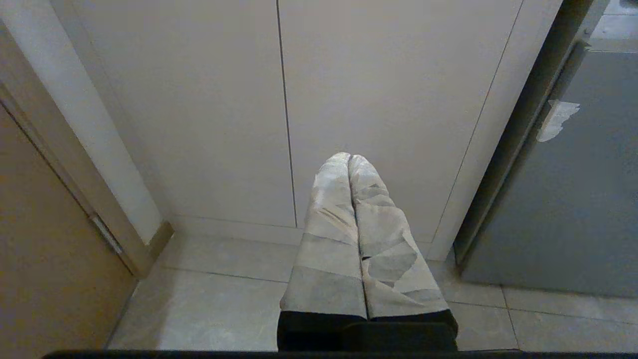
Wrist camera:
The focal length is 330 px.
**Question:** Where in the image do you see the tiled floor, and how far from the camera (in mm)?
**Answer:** (x=224, y=299), 1018 millimetres

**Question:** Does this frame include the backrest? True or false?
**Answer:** False

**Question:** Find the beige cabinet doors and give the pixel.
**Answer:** (x=349, y=74)

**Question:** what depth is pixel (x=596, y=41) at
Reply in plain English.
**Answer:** Looking through the camera, pixel (x=596, y=41) is about 573 millimetres away.

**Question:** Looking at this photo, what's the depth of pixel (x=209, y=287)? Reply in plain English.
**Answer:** Pixel (x=209, y=287) has a depth from the camera of 1050 millimetres.

